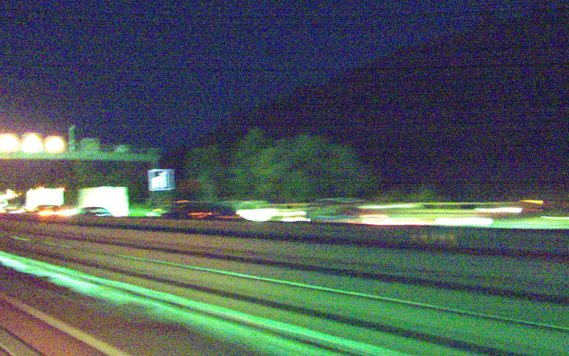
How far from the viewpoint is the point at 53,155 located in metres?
41.5

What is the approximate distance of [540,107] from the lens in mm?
72686

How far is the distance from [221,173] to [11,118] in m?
20.9

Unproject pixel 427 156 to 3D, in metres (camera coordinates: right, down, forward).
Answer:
(27.85, -4.07, 79.72)

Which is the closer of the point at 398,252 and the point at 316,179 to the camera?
the point at 398,252

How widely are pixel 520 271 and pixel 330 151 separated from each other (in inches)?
1466

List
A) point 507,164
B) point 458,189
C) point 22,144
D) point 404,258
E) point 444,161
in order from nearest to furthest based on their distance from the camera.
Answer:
1. point 404,258
2. point 22,144
3. point 458,189
4. point 507,164
5. point 444,161

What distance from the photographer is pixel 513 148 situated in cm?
6748

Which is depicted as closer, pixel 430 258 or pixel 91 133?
pixel 430 258

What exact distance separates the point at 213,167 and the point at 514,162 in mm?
52665

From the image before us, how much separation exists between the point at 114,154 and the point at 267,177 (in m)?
19.2

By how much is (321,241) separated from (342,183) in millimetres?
33365

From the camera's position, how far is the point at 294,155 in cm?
4004

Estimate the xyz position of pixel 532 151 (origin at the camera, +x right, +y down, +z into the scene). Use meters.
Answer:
(43.17, -4.41, 71.48)

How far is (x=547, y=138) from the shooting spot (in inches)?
2938

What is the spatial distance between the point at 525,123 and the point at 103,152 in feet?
223

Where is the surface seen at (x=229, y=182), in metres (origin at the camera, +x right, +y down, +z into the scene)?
(-6.43, 0.55, 47.56)

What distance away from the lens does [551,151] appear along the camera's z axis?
62944 millimetres

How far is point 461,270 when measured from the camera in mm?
2240

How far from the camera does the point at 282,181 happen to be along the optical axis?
39443 millimetres

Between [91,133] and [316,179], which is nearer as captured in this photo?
[316,179]

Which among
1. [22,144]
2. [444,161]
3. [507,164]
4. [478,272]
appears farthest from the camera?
[444,161]

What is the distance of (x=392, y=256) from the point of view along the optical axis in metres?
2.41
